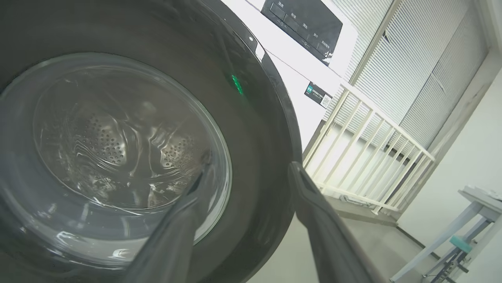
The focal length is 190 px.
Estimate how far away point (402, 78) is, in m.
1.704
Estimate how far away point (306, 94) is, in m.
0.349
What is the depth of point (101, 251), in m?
0.277
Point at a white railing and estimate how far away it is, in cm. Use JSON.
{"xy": [366, 161], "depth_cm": 189.7}
